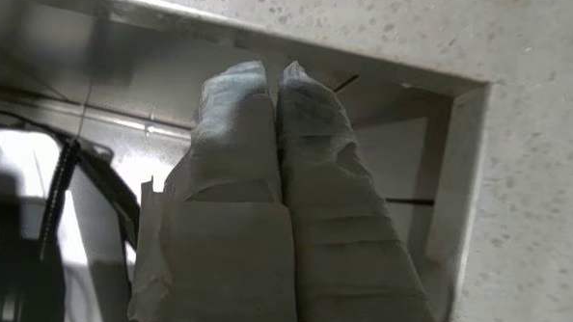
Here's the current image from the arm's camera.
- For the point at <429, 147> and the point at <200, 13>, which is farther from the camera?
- I think the point at <429, 147>.
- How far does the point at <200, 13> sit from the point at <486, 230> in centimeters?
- approx 15.5 centimetres
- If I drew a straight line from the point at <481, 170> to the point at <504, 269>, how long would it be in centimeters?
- Around 4.3 centimetres, point to point.
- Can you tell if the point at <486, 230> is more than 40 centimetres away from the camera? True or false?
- false
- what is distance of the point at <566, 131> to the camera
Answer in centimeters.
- I'd say 28.6 centimetres.
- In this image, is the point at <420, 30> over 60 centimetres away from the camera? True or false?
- false
